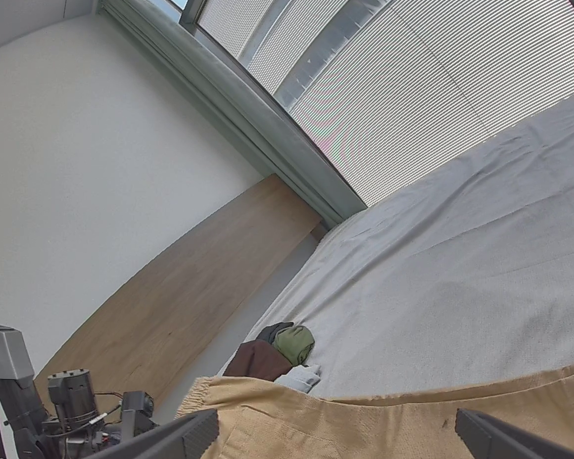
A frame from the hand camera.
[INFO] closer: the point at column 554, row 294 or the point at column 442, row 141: the point at column 554, row 294
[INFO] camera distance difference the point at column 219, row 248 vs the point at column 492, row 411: 1016 mm
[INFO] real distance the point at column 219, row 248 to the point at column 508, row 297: 1077 mm
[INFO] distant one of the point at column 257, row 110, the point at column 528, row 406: the point at column 257, row 110
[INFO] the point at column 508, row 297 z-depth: 219 mm
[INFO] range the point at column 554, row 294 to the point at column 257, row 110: 1396 mm
